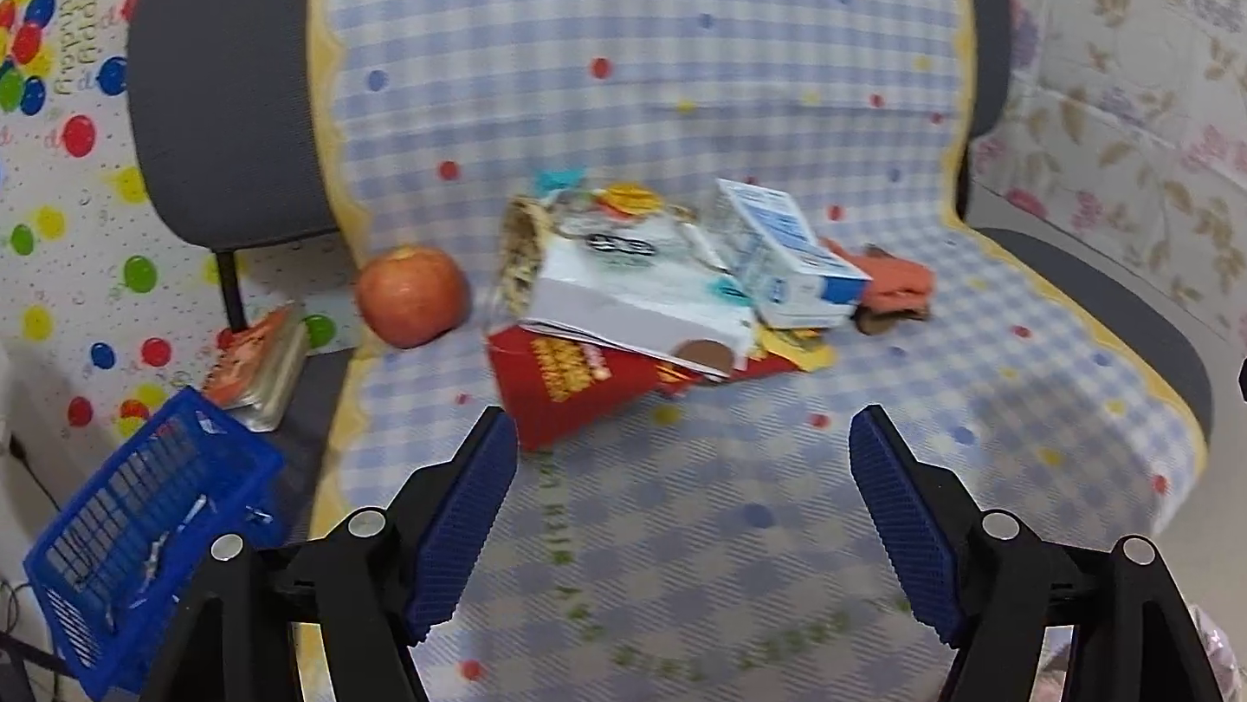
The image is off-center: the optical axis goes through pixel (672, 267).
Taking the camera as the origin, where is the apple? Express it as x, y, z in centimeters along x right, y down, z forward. [-17.8, 0.9, 32.5]
